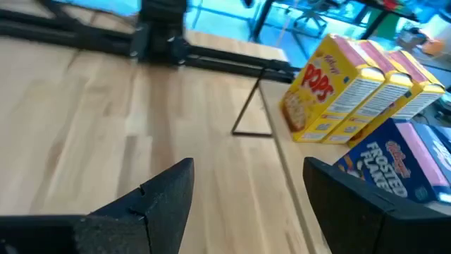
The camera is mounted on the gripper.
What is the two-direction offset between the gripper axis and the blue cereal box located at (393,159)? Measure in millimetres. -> 117 mm right, then 31 mm down.
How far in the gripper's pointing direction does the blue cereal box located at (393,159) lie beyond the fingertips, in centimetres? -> 6.2 cm.
